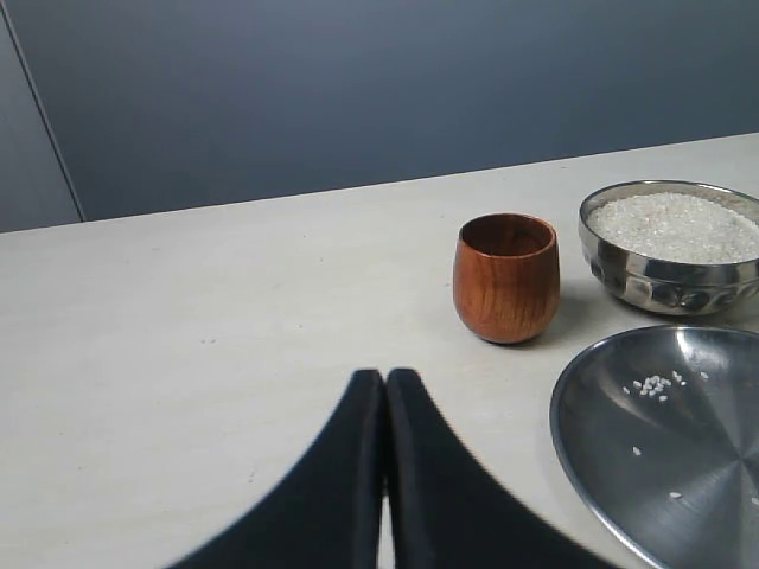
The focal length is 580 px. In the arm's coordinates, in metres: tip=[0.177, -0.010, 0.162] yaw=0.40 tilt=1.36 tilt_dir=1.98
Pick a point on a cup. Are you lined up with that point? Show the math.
Cup: at (505, 276)
Spot straight below the gripper: below the image
Offset right in the image ≈ 0.076 m
Offset up in the image ≈ 0.228 m
Image right, in the arm's axes = (cos(yaw), sin(yaw)) = (cos(0.40), sin(0.40)) = (0.921, 0.389)
Image up, in the arm's axes = (-sin(yaw), cos(yaw)) = (-0.389, 0.921)
Move = offset right * image right + offset up * image up = 0.076 * (0.921, 0.389) + 0.228 * (-0.389, 0.921) = (-0.019, 0.240) m
Target = tip + move = (0.177, -0.010) + (-0.019, 0.240) = (0.158, 0.230) m
Length of the move = sqrt((-0.019)^2 + 0.240^2) = 0.241 m
Lined up (within 0.02 m)? 0.241 >= 0.02, so no
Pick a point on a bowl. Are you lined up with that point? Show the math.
Bowl: at (671, 245)
Spot straight below the gripper: below the image
Offset right in the image ≈ 0.196 m
Offset up in the image ≈ 0.265 m
Image right, in the arm's axes = (cos(yaw), sin(yaw)) = (cos(0.40), sin(0.40)) = (0.921, 0.389)
Image up, in the arm's axes = (-sin(yaw), cos(yaw)) = (-0.389, 0.921)
Move = offset right * image right + offset up * image up = 0.196 * (0.921, 0.389) + 0.265 * (-0.389, 0.921) = (0.077, 0.320) m
Target = tip + move = (0.177, -0.010) + (0.077, 0.320) = (0.254, 0.310) m
Length of the move = sqrt(0.077^2 + 0.320^2) = 0.329 m
Lined up (within 0.02 m)? 0.329 >= 0.02, so no
